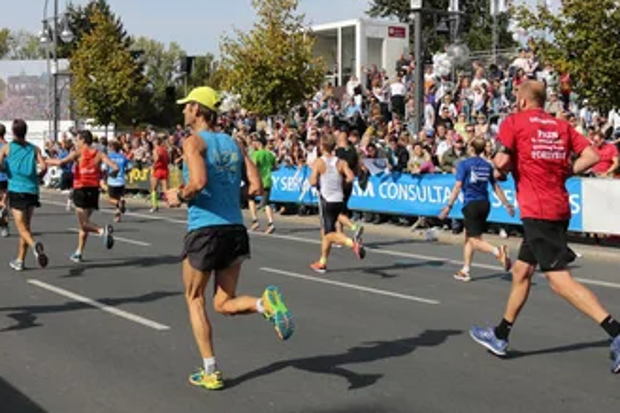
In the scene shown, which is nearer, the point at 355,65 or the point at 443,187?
the point at 443,187

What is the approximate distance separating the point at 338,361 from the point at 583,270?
7197mm

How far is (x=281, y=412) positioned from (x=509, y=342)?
298cm

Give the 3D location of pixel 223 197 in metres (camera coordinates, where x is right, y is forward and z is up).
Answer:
(-0.58, 6.44, 0.06)

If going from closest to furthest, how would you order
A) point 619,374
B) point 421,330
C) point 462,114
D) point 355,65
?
point 619,374 < point 421,330 < point 462,114 < point 355,65

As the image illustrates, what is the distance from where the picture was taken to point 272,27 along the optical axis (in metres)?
30.8

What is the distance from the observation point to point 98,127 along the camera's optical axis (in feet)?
171

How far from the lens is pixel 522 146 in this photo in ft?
23.6

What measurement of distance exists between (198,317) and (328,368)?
1.27m

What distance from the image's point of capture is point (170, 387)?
6587 millimetres

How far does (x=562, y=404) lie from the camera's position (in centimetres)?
637

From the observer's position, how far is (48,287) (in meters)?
11.0

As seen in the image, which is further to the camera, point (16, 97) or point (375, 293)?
point (16, 97)

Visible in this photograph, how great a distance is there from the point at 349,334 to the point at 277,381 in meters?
1.84

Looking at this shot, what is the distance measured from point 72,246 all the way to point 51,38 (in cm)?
2352

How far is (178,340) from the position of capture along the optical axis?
26.8 feet

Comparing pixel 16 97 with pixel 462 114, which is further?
pixel 16 97

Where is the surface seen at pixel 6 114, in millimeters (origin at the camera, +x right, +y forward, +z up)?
(-17601, 55075, 5360)

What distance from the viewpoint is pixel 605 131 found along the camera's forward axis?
844 inches

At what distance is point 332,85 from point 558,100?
1287 cm

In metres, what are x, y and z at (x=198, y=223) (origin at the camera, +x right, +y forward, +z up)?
(-0.74, 6.42, -0.11)

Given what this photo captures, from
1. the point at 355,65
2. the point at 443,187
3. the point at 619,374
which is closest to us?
the point at 619,374

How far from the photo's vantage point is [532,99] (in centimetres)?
724
